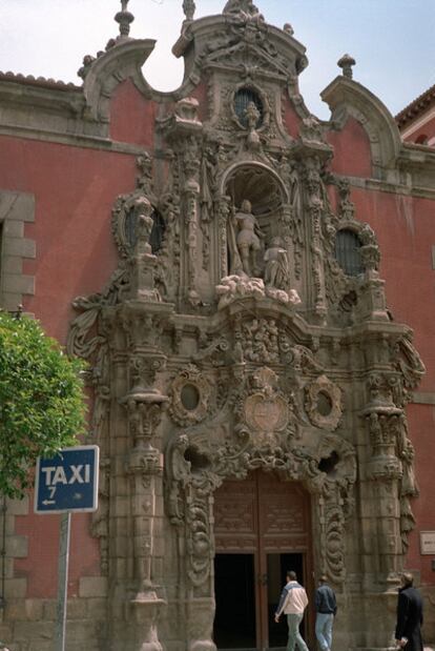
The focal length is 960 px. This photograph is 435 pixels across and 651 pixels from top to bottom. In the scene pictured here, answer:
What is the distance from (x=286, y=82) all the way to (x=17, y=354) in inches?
426

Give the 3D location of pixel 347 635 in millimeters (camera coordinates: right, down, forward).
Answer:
(2375, 5673, 17578)

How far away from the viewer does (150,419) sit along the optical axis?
54.7ft

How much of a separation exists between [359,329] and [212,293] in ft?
9.74

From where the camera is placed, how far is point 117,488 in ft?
54.3

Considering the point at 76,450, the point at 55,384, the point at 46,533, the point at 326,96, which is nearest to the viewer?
the point at 76,450

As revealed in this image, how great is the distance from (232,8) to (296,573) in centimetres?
1153

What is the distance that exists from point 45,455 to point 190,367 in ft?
23.4

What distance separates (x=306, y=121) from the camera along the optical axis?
19875 mm

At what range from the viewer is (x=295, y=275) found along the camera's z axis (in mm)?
19125

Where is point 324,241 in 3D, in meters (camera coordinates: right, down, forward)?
(2.17, -1.71, 19.58)

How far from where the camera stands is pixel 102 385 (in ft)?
55.7

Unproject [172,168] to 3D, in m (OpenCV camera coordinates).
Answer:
(-0.87, -3.05, 18.69)

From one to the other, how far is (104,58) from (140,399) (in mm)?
6697

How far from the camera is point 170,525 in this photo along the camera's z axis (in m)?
16.8

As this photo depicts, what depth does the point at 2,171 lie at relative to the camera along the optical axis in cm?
1728

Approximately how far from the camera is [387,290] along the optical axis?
20094 mm

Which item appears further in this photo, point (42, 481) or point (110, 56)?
point (110, 56)

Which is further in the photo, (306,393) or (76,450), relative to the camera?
(306,393)

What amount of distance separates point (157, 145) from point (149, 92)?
1.08m

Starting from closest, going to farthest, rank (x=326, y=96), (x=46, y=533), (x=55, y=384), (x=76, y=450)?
1. (x=76, y=450)
2. (x=55, y=384)
3. (x=46, y=533)
4. (x=326, y=96)

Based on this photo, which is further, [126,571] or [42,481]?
[126,571]

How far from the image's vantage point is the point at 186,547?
54.7 feet
